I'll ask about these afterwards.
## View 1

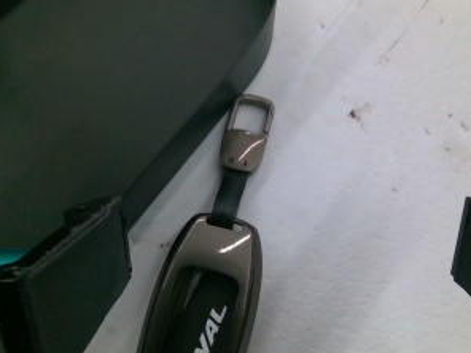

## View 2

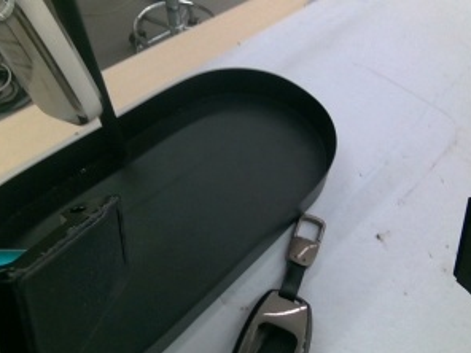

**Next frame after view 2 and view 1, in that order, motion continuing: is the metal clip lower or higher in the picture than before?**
higher

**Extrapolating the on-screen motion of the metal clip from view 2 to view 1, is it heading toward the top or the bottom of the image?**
the top

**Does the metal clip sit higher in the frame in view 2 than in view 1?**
no

